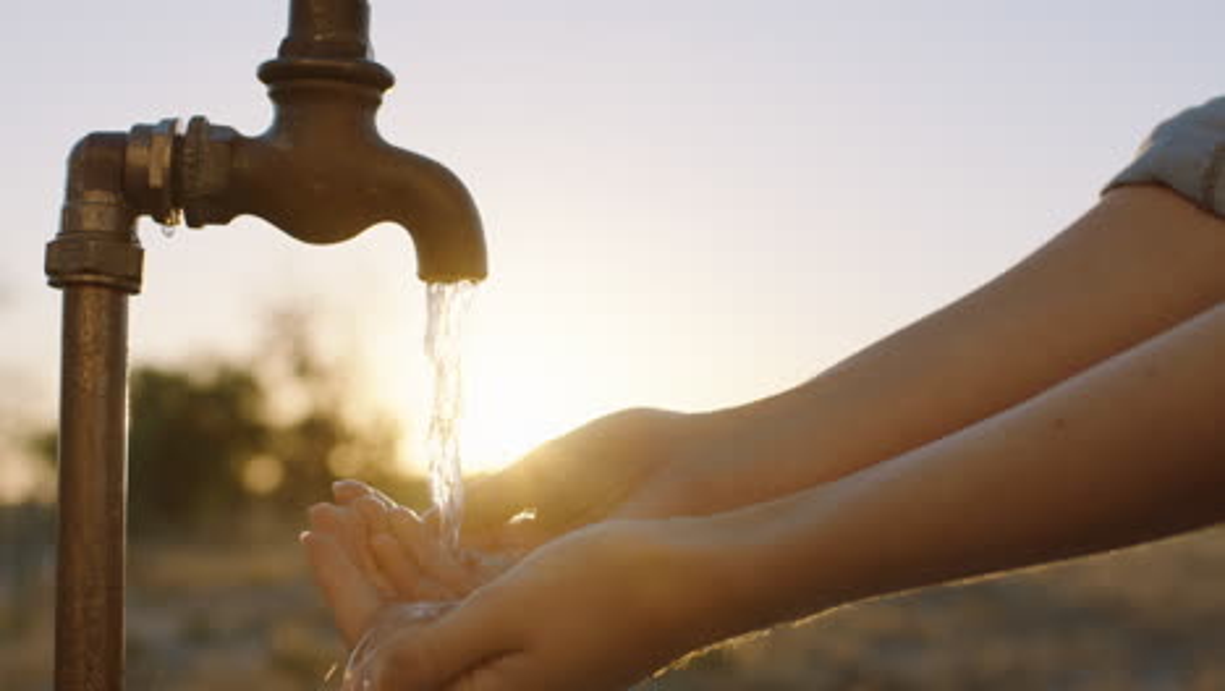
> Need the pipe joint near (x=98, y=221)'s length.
0.048 m
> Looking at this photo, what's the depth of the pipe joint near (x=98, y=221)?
0.708 m
